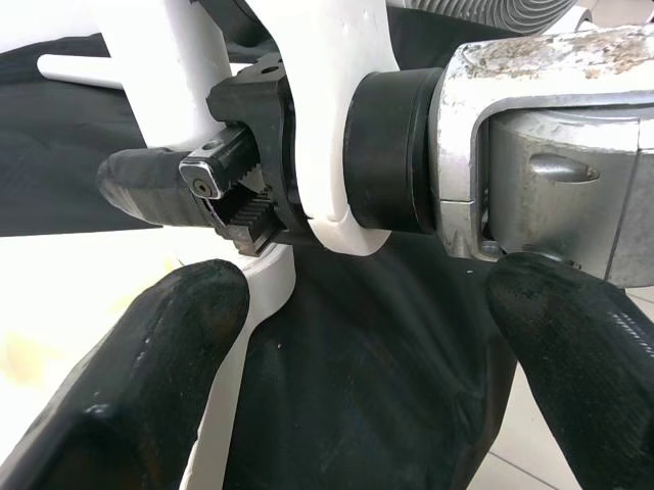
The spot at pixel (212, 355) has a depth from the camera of eight centimetres.
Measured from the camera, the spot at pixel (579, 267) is eight centimetres away.
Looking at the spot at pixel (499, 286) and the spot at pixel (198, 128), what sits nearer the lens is the spot at pixel (499, 286).
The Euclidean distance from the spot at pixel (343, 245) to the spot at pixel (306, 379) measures nine centimetres.
